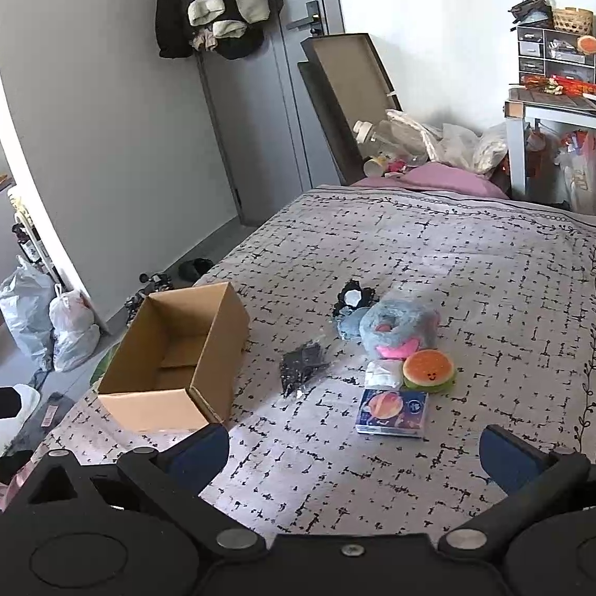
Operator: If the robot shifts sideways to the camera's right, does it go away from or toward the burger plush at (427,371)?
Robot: toward
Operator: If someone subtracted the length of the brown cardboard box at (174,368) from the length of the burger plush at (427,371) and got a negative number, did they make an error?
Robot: no
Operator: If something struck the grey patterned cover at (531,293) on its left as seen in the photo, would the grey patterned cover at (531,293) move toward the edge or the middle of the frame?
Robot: the edge
